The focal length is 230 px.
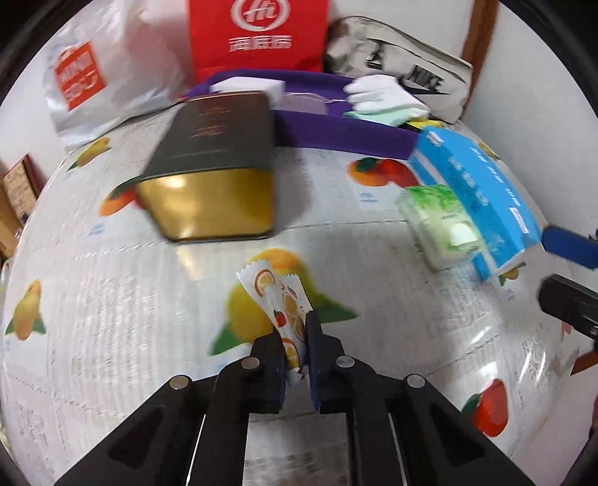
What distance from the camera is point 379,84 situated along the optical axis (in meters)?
0.227

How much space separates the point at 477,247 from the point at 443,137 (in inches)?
4.43

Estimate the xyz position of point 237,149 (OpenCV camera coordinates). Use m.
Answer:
(-0.031, -0.058, 0.108)

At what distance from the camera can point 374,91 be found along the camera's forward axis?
22.9 cm

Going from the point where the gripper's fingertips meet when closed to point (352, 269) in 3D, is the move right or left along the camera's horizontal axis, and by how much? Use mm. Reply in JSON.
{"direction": "right", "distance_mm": 38}

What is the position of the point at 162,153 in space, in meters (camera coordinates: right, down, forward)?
(-0.076, -0.061, 0.106)

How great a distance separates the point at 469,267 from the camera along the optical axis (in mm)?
160

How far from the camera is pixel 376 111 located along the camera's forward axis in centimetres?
22.8

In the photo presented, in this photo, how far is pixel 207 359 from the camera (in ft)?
0.364

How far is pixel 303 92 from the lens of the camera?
30.2 cm

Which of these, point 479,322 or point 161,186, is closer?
point 161,186

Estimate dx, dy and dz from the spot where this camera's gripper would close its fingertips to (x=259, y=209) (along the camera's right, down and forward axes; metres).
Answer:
(-0.021, -0.064, 0.000)

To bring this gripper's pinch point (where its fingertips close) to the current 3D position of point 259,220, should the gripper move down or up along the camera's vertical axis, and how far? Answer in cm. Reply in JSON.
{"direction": "up", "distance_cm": 5.9}

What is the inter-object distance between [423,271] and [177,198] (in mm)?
172

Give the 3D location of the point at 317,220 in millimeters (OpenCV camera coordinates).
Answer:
(16, -29, 169)

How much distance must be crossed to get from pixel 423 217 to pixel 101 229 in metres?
0.271

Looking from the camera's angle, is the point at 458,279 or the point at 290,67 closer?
the point at 458,279

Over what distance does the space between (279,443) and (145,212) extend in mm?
192

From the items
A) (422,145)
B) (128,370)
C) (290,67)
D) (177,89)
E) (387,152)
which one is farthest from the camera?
(290,67)

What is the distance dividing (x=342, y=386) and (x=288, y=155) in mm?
201

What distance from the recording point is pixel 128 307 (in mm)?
120

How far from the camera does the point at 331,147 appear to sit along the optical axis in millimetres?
216

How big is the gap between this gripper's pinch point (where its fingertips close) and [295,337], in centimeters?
3.5

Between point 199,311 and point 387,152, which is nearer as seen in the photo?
point 199,311

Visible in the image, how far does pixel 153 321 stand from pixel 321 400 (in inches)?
4.33

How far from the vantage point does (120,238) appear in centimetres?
14.5

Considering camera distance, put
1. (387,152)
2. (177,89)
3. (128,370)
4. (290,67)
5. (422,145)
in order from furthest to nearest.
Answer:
(290,67) > (177,89) > (387,152) > (422,145) > (128,370)
